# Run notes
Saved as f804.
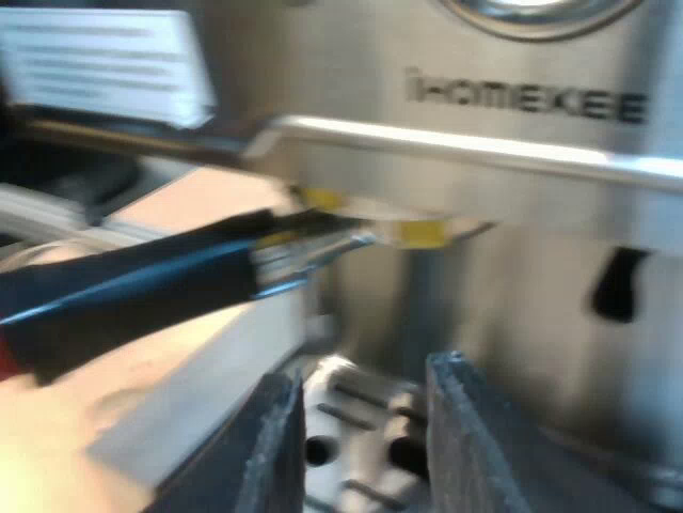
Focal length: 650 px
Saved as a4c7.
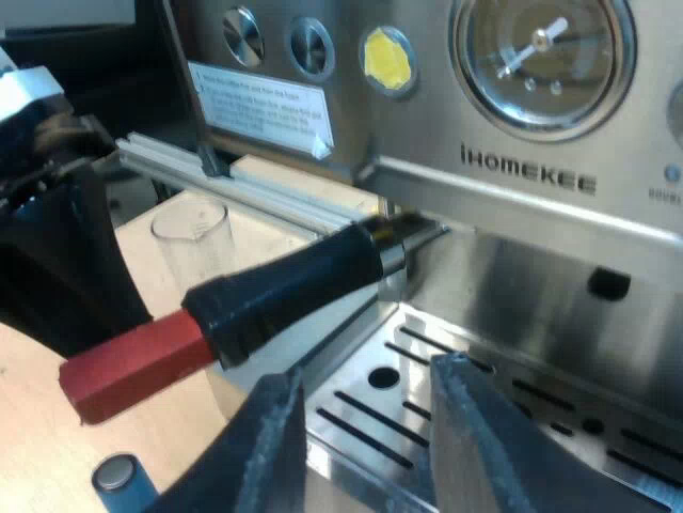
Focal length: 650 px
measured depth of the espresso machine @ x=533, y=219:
7.3 inches.
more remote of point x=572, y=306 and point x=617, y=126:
Point x=572, y=306.
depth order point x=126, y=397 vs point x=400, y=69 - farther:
Point x=126, y=397.
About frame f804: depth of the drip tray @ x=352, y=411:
12.5 inches.
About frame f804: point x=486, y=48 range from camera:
4.3 inches.
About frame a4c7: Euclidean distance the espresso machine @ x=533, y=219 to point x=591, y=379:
7.9 inches.
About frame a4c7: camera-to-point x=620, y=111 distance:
6.0 inches.
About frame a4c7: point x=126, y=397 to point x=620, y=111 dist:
7.3 inches.
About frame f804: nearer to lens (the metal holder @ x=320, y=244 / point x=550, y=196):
Point x=550, y=196.
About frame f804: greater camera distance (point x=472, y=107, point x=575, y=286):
Point x=575, y=286.
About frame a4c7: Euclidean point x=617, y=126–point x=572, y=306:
7.8 inches.
